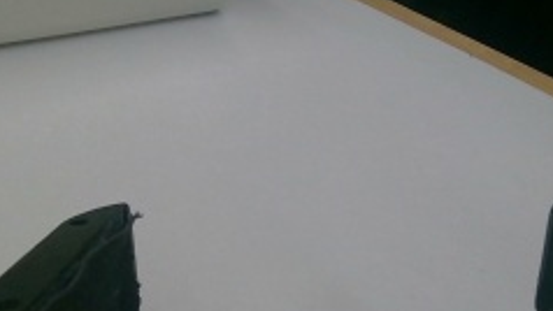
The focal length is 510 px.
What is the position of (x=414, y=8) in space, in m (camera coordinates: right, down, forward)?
(0.415, -0.440, 1.539)

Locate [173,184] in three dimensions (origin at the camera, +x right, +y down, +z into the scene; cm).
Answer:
(-4.7, 1.4, 23.2)

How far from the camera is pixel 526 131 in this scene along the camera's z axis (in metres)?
0.336

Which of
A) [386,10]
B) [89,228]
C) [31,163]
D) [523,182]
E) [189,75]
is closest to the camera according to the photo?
[89,228]

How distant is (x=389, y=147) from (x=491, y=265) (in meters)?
0.092

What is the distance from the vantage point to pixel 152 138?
0.258 meters

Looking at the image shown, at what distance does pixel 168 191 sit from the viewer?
0.228 metres

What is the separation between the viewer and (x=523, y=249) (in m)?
0.236

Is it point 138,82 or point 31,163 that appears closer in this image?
point 31,163

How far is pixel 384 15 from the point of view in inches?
18.57

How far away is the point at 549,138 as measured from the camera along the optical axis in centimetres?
33.4

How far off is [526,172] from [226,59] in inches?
7.89

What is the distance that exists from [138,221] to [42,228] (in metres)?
0.036

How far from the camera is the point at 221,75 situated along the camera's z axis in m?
0.323

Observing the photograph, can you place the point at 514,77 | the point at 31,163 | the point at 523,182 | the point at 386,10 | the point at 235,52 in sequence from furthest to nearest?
1. the point at 386,10
2. the point at 514,77
3. the point at 235,52
4. the point at 523,182
5. the point at 31,163

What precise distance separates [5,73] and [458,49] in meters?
0.342

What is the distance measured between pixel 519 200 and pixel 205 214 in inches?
6.67

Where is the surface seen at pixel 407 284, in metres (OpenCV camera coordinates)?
(0.055, 0.054, 0.206)

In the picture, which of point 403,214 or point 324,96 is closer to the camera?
point 403,214

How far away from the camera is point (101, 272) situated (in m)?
0.080

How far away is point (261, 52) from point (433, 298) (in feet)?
0.713

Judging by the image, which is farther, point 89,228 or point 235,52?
point 235,52

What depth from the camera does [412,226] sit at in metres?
0.237
